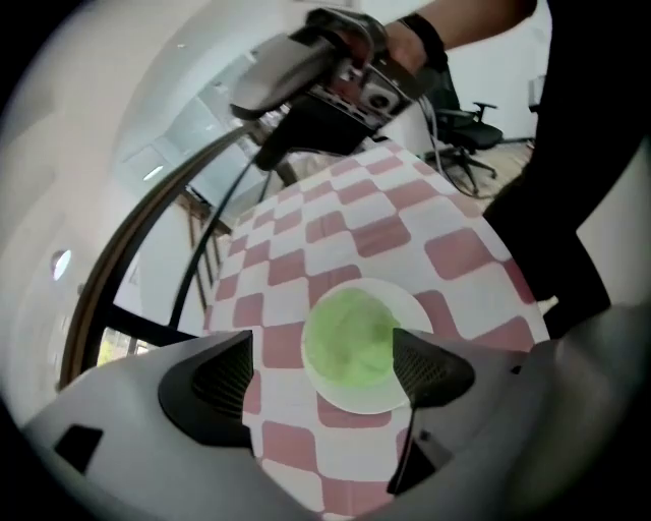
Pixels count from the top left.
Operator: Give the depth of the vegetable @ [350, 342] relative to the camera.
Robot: 15.5 centimetres
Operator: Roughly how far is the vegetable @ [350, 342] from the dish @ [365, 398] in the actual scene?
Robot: 6.2 centimetres
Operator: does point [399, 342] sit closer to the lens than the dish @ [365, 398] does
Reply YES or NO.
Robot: YES
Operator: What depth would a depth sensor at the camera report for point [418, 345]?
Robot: 5.8 centimetres
